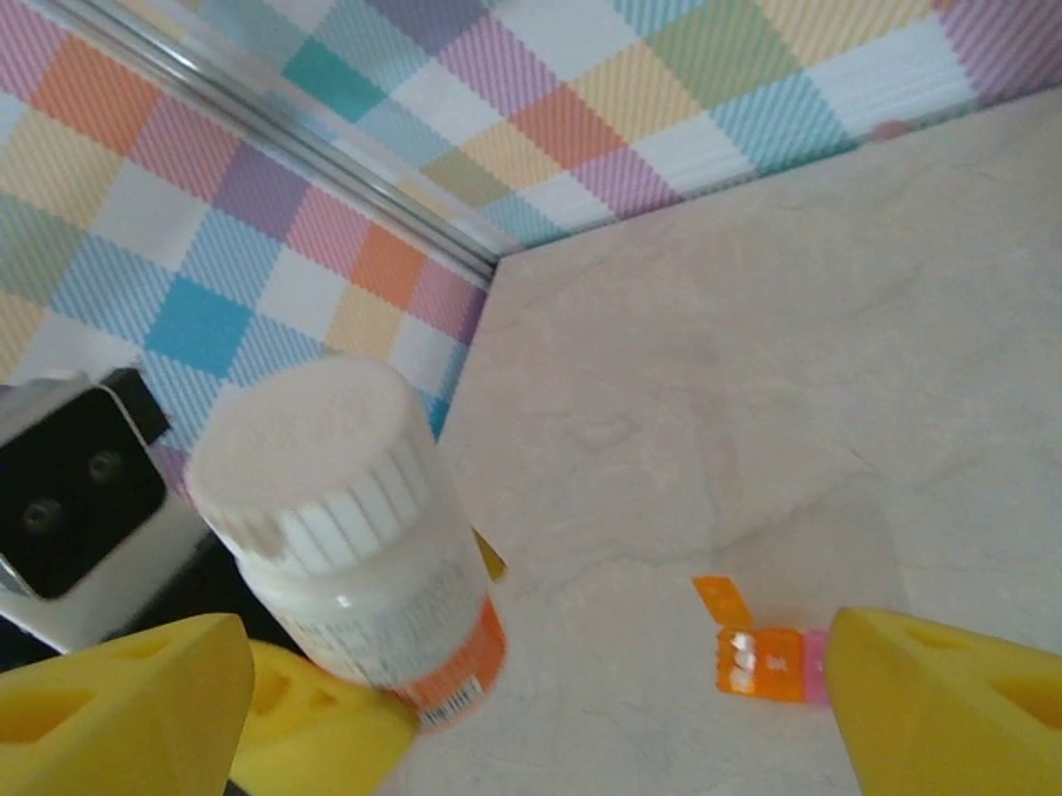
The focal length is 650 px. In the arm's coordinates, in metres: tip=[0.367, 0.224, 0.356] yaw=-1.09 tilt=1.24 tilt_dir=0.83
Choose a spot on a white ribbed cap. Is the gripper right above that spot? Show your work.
White ribbed cap: at (316, 468)
Going straight down, the gripper lands: right of the image
Error right in the image ≈ -0.020 m
Error up in the image ≈ 0.026 m
Image right, in the arm's axes = (cos(yaw), sin(yaw)) = (cos(-1.09), sin(-1.09)) = (0.462, -0.887)
Image up, in the arm's axes = (-sin(yaw), cos(yaw)) = (0.887, 0.462)
Move = error right · image right + error up · image up = -0.020 · (0.462, -0.887) + 0.026 · (0.887, 0.462) = (0.014, 0.030) m
Goal = tip + move = (0.367, 0.224) + (0.014, 0.030) = (0.381, 0.254) m
Length of the move = √(0.014² + 0.030²) = 0.033 m
Lined up (within 0.02 m)? 0.033 ≥ 0.02, so no
